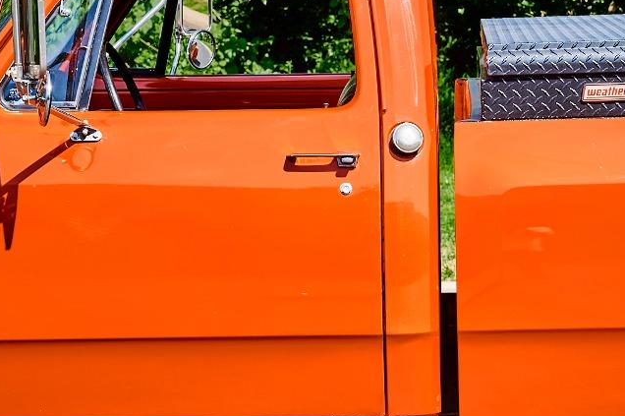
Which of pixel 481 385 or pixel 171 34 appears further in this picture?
pixel 171 34

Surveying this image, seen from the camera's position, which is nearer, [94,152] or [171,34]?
[94,152]

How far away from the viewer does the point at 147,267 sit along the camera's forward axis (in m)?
3.75

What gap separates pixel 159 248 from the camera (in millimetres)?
3735

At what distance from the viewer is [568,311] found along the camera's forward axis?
12.0ft

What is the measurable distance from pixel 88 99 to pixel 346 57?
196 inches

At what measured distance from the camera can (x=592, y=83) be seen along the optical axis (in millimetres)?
3715

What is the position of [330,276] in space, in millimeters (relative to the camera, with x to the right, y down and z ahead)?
(48, 181, 3721)

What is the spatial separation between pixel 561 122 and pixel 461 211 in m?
0.36

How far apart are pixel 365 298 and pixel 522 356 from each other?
1.46ft

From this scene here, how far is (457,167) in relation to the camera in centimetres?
363

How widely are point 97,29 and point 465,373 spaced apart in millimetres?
1399

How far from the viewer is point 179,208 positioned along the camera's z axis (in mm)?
3735

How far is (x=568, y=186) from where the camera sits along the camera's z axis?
3.62 metres

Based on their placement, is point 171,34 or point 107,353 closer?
point 107,353

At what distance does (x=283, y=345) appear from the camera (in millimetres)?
3765

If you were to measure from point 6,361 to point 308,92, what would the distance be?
174 cm

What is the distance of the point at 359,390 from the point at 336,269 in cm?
34

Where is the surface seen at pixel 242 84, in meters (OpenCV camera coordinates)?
(-0.25, -0.45, 5.19)

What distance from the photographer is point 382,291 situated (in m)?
3.73

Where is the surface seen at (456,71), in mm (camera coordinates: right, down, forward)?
(1215, -1153, 11923)
